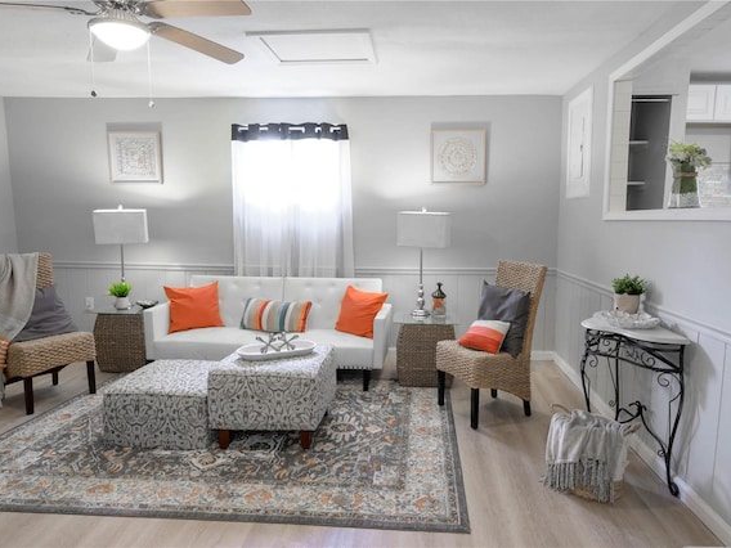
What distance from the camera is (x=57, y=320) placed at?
3.67 m

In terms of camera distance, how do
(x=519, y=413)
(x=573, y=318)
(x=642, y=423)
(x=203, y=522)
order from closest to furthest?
(x=203, y=522) < (x=642, y=423) < (x=519, y=413) < (x=573, y=318)

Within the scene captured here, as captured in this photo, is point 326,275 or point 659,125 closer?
point 659,125

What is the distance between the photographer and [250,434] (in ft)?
9.74

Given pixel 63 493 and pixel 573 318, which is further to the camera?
pixel 573 318

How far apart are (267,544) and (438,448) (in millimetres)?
1153

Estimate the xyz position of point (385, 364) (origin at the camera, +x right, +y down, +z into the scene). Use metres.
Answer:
(0.18, 0.83, 4.35)

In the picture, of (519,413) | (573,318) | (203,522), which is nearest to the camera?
(203,522)

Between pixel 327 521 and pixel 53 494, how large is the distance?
1.37m

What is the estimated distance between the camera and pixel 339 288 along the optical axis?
13.7 ft

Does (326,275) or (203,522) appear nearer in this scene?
(203,522)

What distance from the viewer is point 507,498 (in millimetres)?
2294

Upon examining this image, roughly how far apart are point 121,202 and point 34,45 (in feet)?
5.77

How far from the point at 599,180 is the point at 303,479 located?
274 cm

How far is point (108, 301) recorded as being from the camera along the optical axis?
14.3ft

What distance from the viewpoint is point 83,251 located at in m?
4.80

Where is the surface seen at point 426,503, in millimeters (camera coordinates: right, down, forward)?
(292, 1092, 2262)

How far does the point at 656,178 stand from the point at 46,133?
538cm

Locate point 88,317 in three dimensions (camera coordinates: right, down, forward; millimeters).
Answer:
(-2742, 427, 4839)

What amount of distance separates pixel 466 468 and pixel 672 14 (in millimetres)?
2601

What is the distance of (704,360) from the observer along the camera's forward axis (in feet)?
6.99

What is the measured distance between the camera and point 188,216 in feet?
15.2

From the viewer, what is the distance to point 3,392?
3329 millimetres
